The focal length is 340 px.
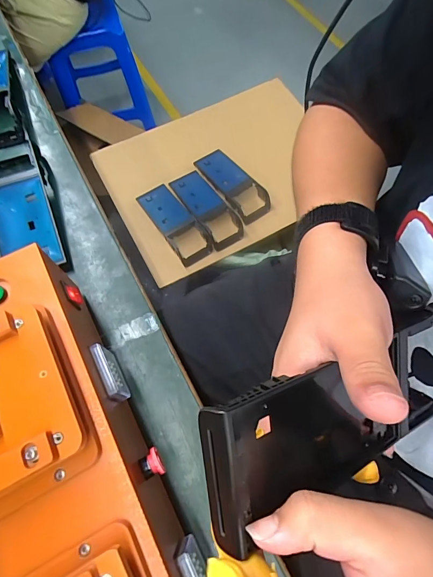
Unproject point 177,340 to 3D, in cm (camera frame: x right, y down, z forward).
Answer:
(-5.2, 7.0, 45.4)

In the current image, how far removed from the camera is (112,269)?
442 millimetres

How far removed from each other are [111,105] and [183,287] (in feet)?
4.874

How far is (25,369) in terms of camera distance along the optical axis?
0.249 meters

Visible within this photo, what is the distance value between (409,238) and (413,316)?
0.064m

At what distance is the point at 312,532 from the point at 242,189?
0.738 m

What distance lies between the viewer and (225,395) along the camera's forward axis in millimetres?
436

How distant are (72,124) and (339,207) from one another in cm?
124.2

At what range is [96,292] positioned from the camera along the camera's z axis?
433mm

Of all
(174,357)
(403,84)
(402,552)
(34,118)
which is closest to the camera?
(402,552)

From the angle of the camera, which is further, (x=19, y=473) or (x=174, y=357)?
(x=174, y=357)

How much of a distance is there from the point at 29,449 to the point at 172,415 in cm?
17.2

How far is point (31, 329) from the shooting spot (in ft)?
0.852

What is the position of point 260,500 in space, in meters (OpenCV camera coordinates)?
(0.022, 0.107, 0.171)

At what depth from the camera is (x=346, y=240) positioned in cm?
22.7

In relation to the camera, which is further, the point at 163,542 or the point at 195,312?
the point at 195,312

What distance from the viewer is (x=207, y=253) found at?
2.434 ft

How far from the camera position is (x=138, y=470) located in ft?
0.955

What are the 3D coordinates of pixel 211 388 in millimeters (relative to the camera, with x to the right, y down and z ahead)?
(-7, 130, 440)

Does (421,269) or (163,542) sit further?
(163,542)

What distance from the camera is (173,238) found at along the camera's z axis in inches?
29.59

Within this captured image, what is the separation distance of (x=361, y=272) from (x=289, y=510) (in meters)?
0.134

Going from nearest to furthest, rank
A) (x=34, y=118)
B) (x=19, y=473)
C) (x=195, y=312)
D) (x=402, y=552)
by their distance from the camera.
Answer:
1. (x=402, y=552)
2. (x=19, y=473)
3. (x=195, y=312)
4. (x=34, y=118)
